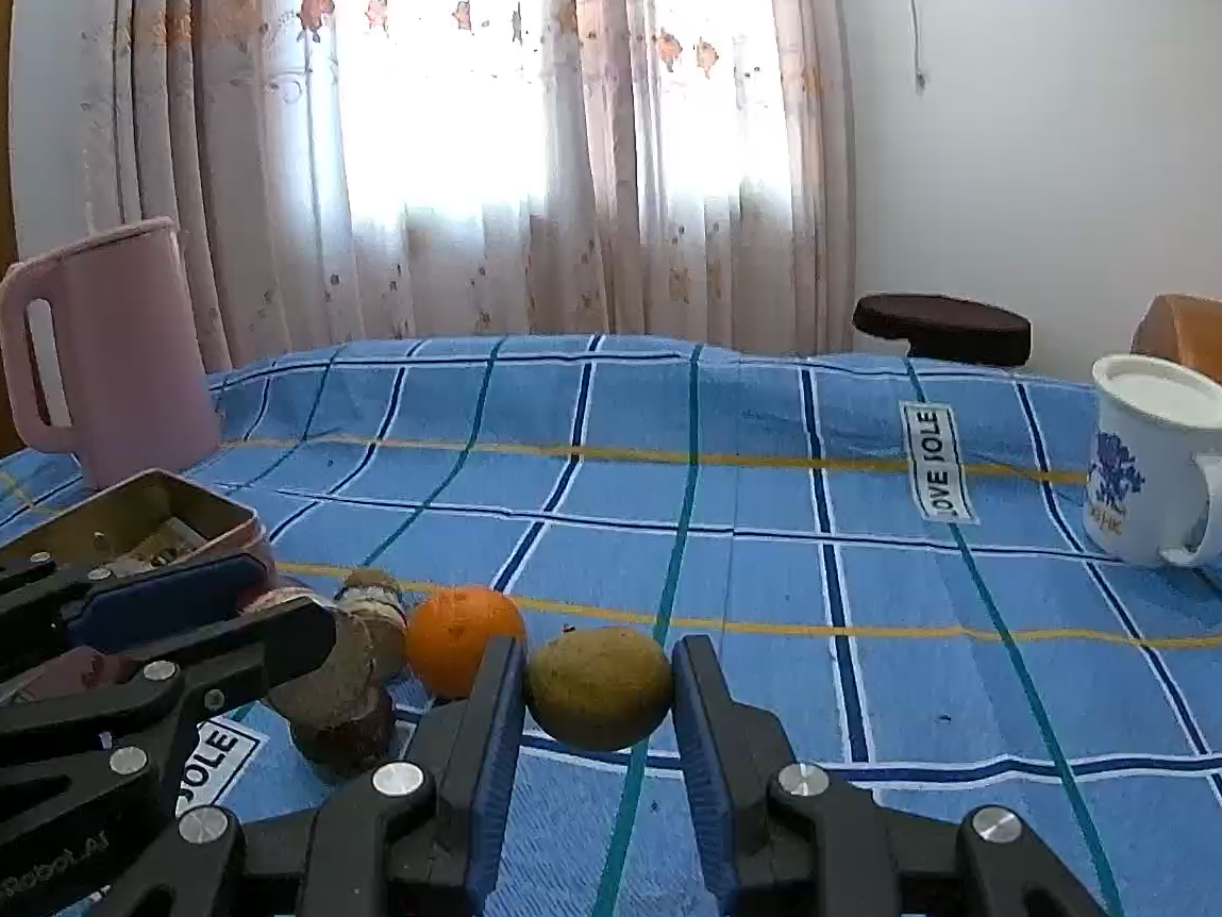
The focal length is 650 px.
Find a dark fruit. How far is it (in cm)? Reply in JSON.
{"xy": [349, 738], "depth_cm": 19.1}
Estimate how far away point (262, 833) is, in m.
0.068
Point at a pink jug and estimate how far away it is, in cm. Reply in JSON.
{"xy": [102, 355], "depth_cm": 41.3}
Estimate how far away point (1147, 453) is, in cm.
24.5
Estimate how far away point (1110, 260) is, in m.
1.631
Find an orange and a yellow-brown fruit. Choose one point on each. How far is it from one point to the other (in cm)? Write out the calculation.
Orange: pixel (464, 637), depth ≈ 22.6 cm
Yellow-brown fruit: pixel (602, 690), depth ≈ 10.7 cm
Difference across the image ≈ 5.1 cm
Depth difference = 22.6 - 10.7 = 11.9 cm
Total distance = √(difference across the image² + depth difference²) = √(5.1² + 11.9²) = 12.9 cm
